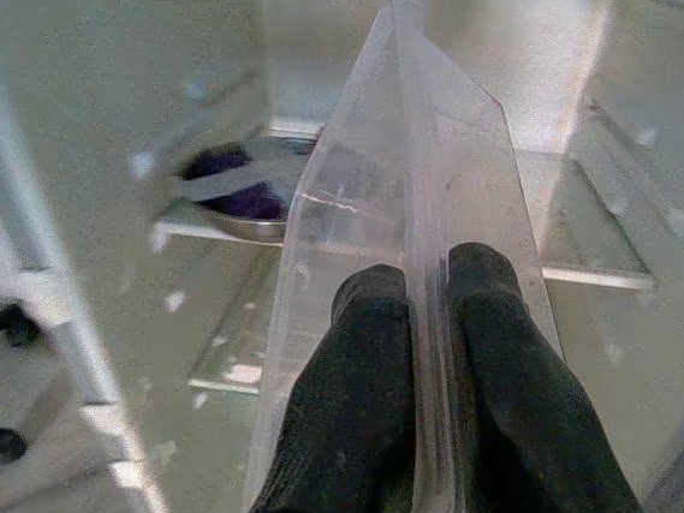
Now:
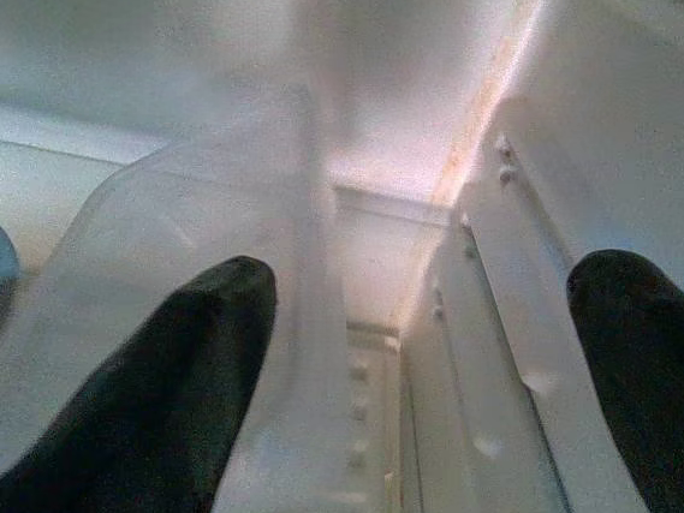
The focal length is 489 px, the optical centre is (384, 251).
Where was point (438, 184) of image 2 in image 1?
[552, 137]
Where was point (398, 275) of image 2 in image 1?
[529, 204]
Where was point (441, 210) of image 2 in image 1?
[557, 155]
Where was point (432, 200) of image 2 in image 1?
[550, 148]
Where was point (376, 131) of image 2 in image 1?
[512, 114]
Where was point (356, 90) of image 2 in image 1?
[500, 93]
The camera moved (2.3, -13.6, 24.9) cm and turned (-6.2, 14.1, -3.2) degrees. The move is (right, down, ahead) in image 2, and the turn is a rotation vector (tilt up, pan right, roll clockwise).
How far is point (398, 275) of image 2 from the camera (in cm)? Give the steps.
In image 1: (529, 204)
Lens distortion: small
Without the rotation = (529, 204) rotated by (6.2, -14.1, 3.2) degrees = (410, 157)
Shift in y = 157 - 275 = -118 px
Pixels from centre = 157 - 251 = -94 px
Depth = (focal length * move down - pixels from centre * move ahead) / shift = (489 * (-13.6) - (-94) * 24.9) / (-118) = (-6650.4 - (-2340.6)) / (-118) = -4309.8 / (-118) = 36.5 cm
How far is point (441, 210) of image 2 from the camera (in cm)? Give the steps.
In image 1: (557, 155)
Lens distortion: small
Without the rotation = (557, 155) rotated by (6.2, -14.1, 3.2) degrees = (439, 112)
Shift in y = 112 - 210 = -98 px
Pixels from centre = 112 - 251 = -139 px
Depth = (focal length * move down - pixels from centre * move ahead) / shift = (489 * (-13.6) - (-139) * 24.9) / (-98) = (-6650.4 - (-3461.1)) / (-98) = -3189.3 / (-98) = 32.5 cm
